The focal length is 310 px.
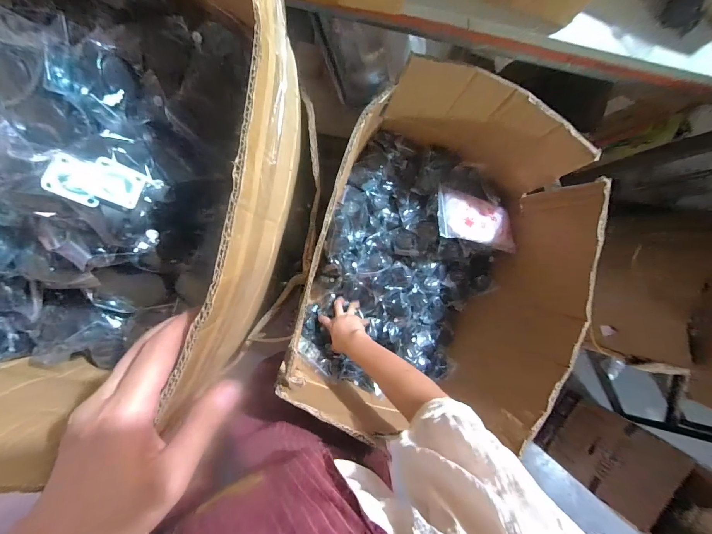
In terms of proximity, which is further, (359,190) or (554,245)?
(359,190)

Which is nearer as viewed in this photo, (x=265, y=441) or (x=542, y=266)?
(x=265, y=441)

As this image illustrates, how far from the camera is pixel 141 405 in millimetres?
181

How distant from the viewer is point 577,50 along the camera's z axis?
0.493m

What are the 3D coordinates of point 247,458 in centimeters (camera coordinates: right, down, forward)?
(-13.4, 23.7, 37.9)

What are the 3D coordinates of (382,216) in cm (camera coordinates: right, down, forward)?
(6.3, -12.0, 72.7)

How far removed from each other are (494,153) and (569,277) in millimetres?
290

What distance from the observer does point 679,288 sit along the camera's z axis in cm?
83.4

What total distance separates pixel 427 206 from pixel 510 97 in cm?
26.1

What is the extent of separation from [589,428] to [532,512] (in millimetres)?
1395

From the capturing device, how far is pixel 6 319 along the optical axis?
13.92 inches

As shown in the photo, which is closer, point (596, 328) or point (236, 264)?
point (236, 264)

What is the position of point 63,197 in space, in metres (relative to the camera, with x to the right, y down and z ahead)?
(-0.230, -0.055, 0.241)

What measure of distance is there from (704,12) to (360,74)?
0.659 m

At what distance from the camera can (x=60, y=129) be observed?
0.282 metres

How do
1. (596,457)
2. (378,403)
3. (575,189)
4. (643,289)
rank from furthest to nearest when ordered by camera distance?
(596,457) → (643,289) → (378,403) → (575,189)

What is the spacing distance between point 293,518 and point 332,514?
0.104ft

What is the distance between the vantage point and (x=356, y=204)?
2.237ft

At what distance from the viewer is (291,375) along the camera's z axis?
0.449 meters

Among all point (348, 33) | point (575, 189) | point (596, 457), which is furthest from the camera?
point (596, 457)

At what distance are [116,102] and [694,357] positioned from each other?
1.424 metres

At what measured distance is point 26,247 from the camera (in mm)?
292

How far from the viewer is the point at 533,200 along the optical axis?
0.644m
